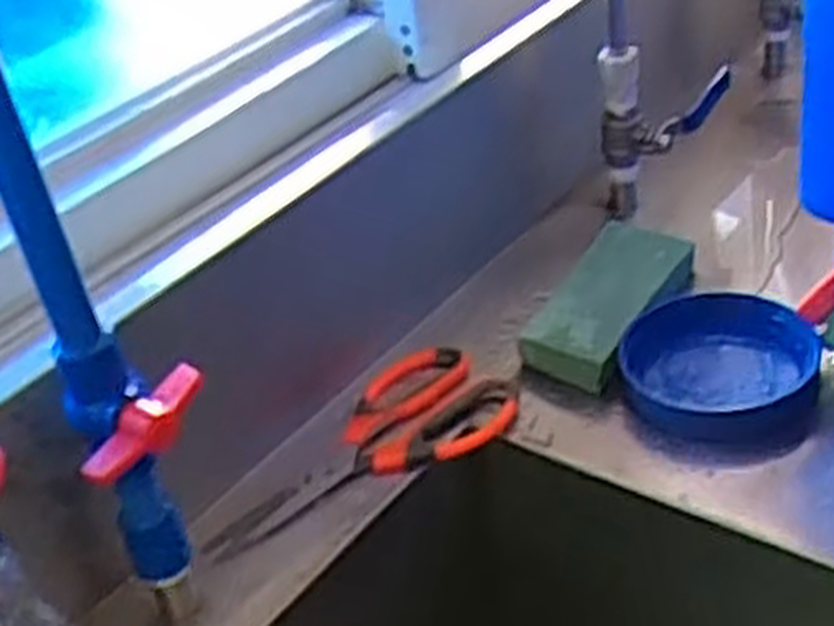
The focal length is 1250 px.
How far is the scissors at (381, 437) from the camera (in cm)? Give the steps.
Edges: (201, 547), (520, 404)
True span across the view ≈ 21.3 cm
Apparent span = √((520 - 201)² + (547 - 404)²) = 350 px
Depth = focal length · true span / apparent span = 1250 · 21.3 / 350 = 76.1 cm
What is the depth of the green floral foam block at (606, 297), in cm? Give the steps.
Edges: (668, 233), (553, 379)
True span across the view ≈ 12.7 cm
Apparent span = √((668 - 553)² + (379 - 233)²) = 186 px
Depth = focal length · true span / apparent span = 1250 · 12.7 / 186 = 85.3 cm
